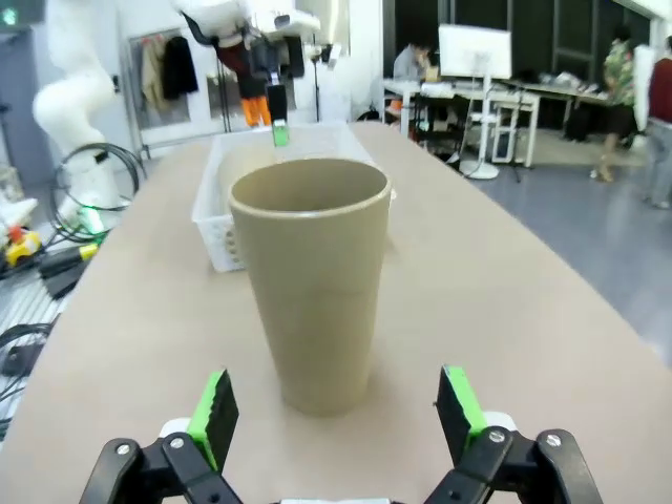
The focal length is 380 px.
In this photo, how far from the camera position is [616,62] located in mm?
2339

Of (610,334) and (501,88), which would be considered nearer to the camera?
(610,334)

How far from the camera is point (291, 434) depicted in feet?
0.802

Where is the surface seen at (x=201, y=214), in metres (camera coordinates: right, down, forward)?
(-0.142, -0.051, 0.379)

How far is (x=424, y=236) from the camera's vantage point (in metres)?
0.468

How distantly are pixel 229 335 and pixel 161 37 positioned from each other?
156.15 inches

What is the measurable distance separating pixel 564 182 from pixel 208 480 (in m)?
3.638

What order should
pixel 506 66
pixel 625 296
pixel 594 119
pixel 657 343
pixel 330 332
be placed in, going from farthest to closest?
1. pixel 594 119
2. pixel 506 66
3. pixel 625 296
4. pixel 657 343
5. pixel 330 332

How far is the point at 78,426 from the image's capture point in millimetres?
235

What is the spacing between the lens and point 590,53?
3734mm

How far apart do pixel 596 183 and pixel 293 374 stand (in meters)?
3.807

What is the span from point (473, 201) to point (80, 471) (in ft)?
1.920

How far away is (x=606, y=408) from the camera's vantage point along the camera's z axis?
0.233 metres

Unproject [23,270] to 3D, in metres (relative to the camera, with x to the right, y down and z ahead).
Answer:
(-0.748, 0.016, 0.687)

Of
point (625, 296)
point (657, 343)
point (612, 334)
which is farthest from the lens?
point (625, 296)

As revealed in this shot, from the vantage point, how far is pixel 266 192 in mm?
220

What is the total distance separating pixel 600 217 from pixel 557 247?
2.533 feet

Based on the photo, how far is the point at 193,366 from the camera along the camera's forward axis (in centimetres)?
29.7

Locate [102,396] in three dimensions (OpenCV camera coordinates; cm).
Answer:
(-19.7, 11.2, 26.4)

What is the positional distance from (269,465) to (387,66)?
423.9 cm

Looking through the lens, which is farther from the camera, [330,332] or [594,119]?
[594,119]

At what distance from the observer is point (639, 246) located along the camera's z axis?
80.41 inches

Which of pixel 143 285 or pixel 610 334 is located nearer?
pixel 610 334
